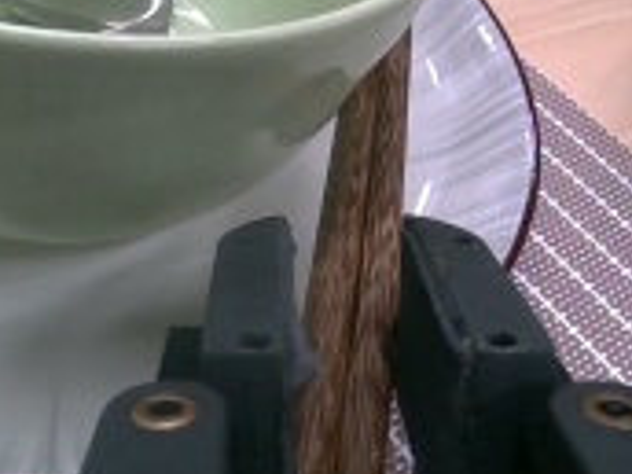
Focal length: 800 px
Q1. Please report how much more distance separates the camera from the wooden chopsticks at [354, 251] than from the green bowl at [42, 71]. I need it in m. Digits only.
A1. 0.020

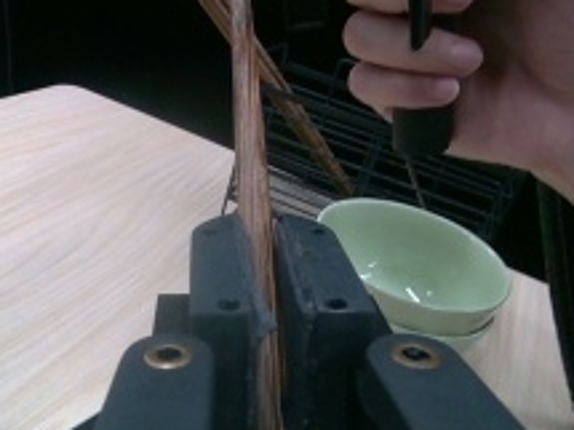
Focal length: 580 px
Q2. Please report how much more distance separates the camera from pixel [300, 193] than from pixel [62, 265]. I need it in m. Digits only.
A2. 0.186

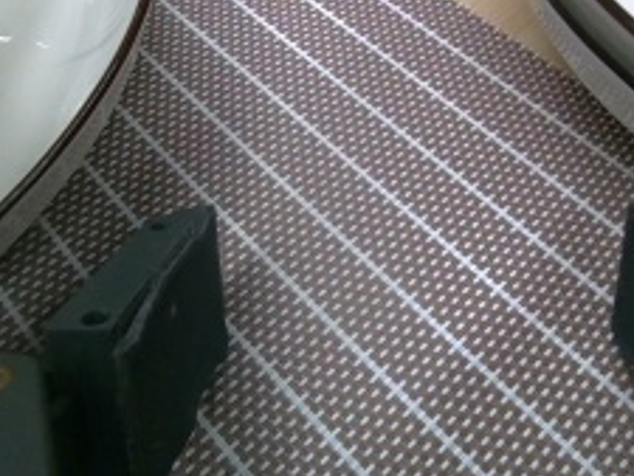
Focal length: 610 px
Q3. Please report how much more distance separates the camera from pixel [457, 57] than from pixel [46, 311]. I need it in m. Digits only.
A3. 0.023

